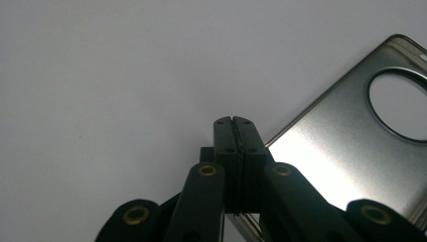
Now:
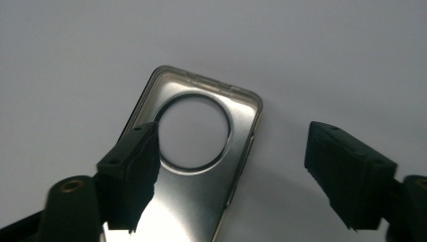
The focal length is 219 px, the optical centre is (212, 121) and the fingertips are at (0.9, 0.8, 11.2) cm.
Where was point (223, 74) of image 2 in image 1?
out of view
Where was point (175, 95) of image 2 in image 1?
[395, 66]
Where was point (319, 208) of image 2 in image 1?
out of view
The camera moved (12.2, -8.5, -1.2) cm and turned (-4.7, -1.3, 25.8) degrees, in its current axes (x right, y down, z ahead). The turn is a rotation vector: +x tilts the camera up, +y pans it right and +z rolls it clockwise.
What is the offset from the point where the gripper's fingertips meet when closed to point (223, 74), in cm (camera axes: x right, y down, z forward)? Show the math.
Same point in image 1: out of view, so can't triangulate
Estimated depth ~ 16.1 cm
Right of the camera = (x - centre x) * depth / focal length = (223 - 212) * 16.1 / 219 = 0.8 cm
Down from the camera = (y - centre y) * depth / focal length = (74 - 121) * 16.1 / 219 = -3.5 cm
From the fingertips = (right, down, depth) - fingertips = (0.8, -3.5, 16.1) - (0.9, 0.8, 11.2) = (-0.1, -4.3, 4.9) cm
Would closing now pinch that exact spot? no
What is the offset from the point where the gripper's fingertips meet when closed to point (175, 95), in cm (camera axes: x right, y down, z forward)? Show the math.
Same point in image 1: (395, 66)
Lens distortion: small
With the camera's turn undone = (395, 66) rotated by (4.7, 1.3, -25.8) degrees = (362, -35)
Parallax in x = 362 - 175 = 187 px
Pixels from centre = 362 - 212 = 150 px
Depth = (focal length * move right - pixels from centre * move ahead) / parallax = (219 * 12.2 - 150 * (-1.2)) / 187 = (2671.8 - (-180)) / 187 = 2851.8 / 187 = 15.3 cm
Right of the camera = (x - centre x) * depth / focal length = (175 - 212) * 15.3 / 219 = -2.6 cm
Down from the camera = (y - centre y) * depth / focal length = (95 - 121) * 15.3 / 219 = -1.8 cm
From the fingertips = (right, down, depth) - fingertips = (-2.6, -1.8, 15.3) - (0.9, 0.8, 11.2) = (-3.5, -2.6, 4.1) cm
Would closing now pinch that exact spot? no
